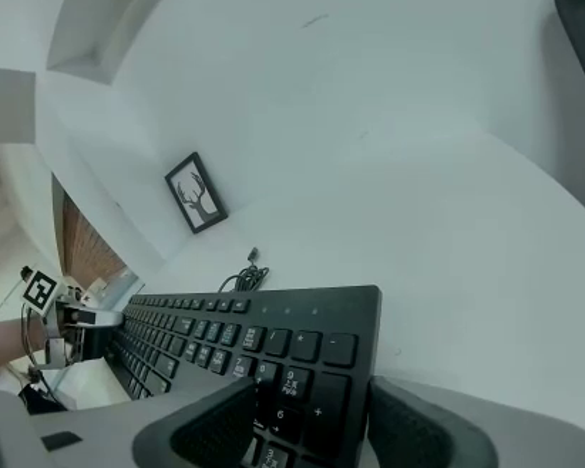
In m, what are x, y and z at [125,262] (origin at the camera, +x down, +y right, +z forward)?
(0.094, -0.690, 0.780)

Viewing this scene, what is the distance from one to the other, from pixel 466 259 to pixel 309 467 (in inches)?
6.29

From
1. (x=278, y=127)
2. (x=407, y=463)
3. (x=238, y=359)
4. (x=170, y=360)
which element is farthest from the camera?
(x=278, y=127)

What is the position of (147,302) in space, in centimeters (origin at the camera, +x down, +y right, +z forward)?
(7.5, -17.4, 22.4)

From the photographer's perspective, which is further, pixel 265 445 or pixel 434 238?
pixel 434 238

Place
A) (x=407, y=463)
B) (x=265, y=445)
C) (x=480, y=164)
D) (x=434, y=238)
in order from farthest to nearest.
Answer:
(x=480, y=164)
(x=434, y=238)
(x=265, y=445)
(x=407, y=463)

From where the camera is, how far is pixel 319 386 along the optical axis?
8.6cm

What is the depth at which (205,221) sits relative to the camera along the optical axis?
0.63 metres

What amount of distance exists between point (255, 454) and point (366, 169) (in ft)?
1.29

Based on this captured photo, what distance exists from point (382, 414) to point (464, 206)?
0.618ft

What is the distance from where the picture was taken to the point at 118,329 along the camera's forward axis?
0.24 metres

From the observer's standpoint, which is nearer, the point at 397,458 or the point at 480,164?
the point at 397,458

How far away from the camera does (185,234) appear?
662 millimetres

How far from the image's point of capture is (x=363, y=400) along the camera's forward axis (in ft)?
0.24

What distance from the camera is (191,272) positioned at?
0.39m

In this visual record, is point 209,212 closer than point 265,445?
No

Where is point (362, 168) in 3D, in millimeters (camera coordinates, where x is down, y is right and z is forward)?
(-122, 124, 378)

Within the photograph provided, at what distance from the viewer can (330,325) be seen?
10.1 centimetres

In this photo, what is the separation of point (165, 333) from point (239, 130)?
454 mm

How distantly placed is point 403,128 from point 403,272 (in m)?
0.32

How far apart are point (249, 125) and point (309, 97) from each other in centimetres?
14.9

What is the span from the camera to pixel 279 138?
1.502 feet

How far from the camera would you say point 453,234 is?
14.8 cm
